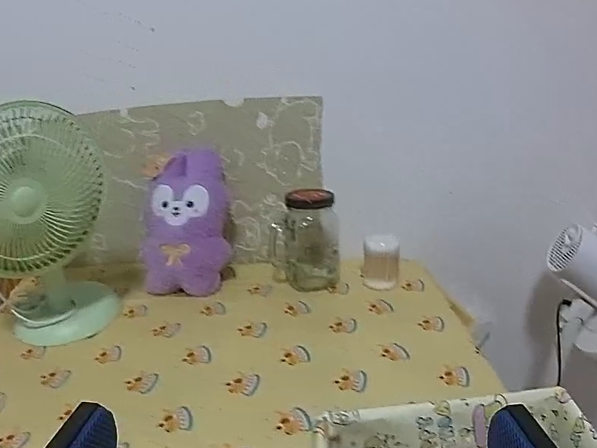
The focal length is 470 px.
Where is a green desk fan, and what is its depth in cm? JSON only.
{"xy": [25, 219], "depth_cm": 46.2}
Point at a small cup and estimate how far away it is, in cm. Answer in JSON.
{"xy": [381, 262], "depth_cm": 69.4}
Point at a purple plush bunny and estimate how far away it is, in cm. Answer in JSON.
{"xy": [183, 236], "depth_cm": 67.2}
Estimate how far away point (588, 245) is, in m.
0.656
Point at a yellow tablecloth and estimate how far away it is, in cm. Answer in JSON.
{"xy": [213, 363], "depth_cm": 54.0}
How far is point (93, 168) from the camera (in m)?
0.513
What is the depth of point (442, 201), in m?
0.791
